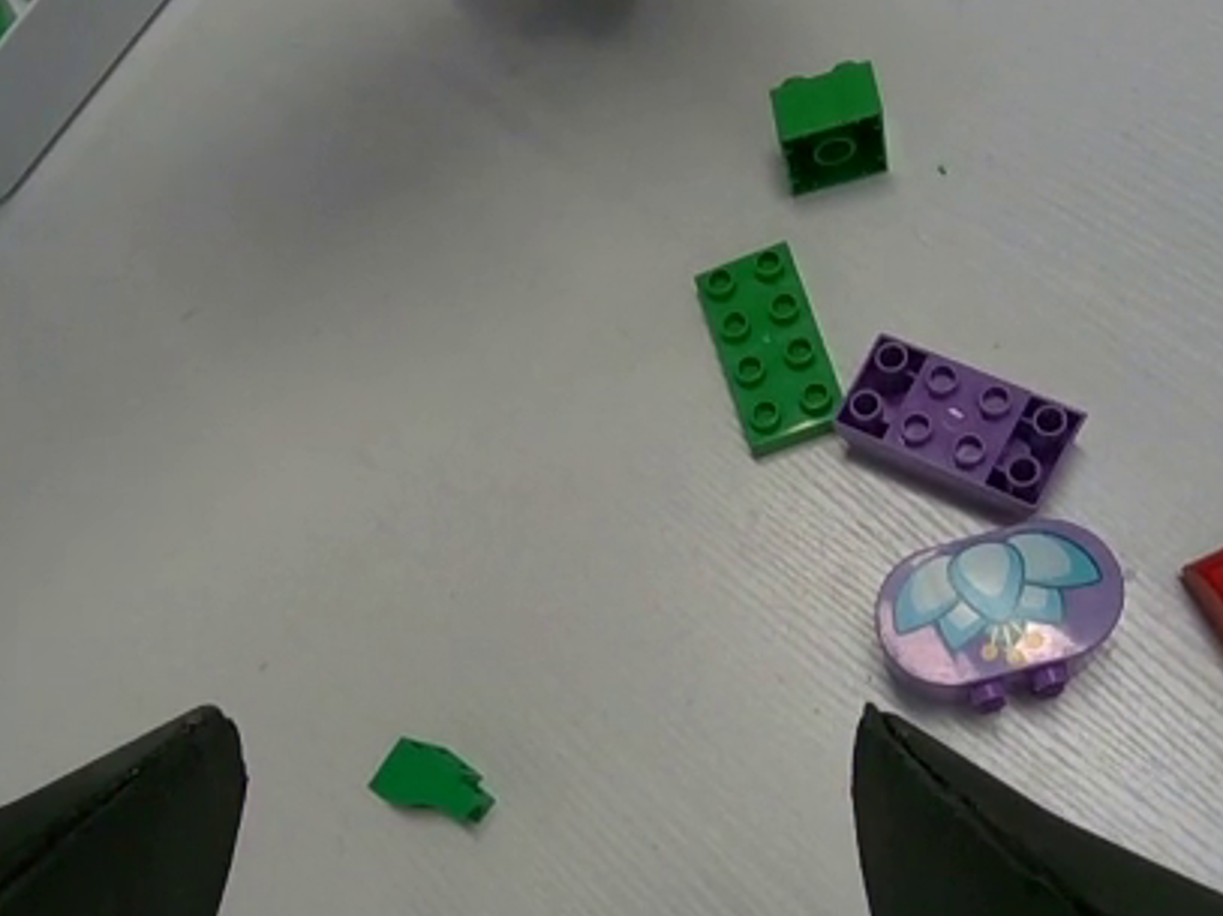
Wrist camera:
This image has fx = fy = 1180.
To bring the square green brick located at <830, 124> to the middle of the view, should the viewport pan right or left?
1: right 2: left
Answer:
1
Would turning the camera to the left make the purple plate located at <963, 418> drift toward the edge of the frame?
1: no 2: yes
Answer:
2
